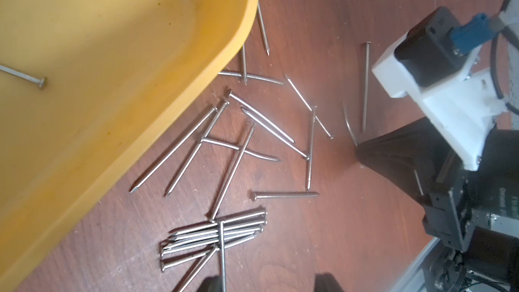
finger-to-nail at (154, 167) gap (cm) = 11.0
the shallow yellow plastic storage box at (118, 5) separation from fingertips (cm) = 15.9
